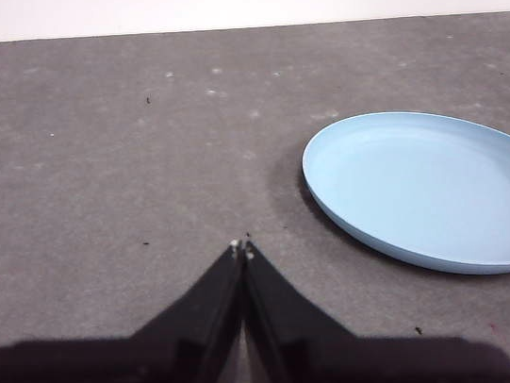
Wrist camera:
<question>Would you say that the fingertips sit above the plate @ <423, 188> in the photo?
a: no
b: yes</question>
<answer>a</answer>
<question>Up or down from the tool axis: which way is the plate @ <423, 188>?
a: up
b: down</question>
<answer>b</answer>
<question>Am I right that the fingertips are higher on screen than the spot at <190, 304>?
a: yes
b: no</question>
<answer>a</answer>
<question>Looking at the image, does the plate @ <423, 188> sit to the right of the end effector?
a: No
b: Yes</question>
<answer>b</answer>
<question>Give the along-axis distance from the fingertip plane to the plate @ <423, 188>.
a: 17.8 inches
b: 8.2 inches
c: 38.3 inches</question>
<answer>b</answer>
